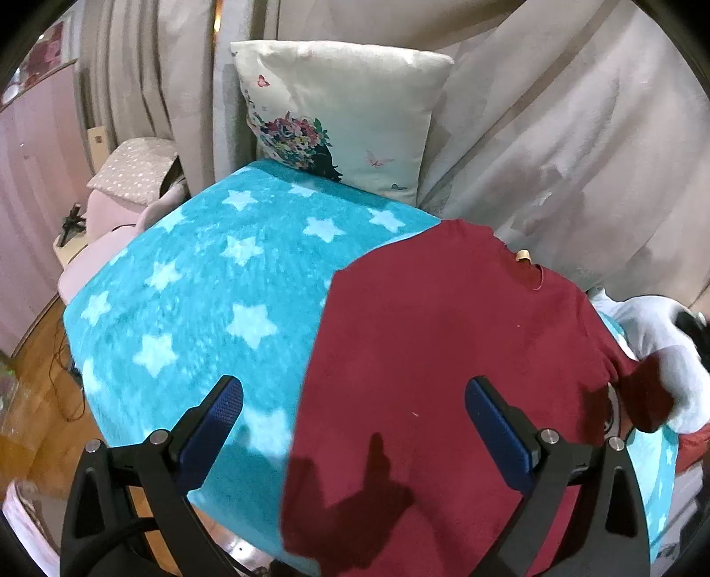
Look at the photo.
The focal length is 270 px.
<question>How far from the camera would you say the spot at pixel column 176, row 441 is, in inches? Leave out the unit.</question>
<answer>2.4</answer>
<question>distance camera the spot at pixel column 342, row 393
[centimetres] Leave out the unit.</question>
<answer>22.6</answer>
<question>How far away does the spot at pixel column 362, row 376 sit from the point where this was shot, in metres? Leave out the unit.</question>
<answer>0.237</answer>
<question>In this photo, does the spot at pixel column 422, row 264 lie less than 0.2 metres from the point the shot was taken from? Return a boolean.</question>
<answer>false</answer>
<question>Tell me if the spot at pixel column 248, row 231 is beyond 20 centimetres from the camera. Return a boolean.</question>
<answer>true</answer>
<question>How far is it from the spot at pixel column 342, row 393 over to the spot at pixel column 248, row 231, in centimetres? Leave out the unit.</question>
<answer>25.2</answer>
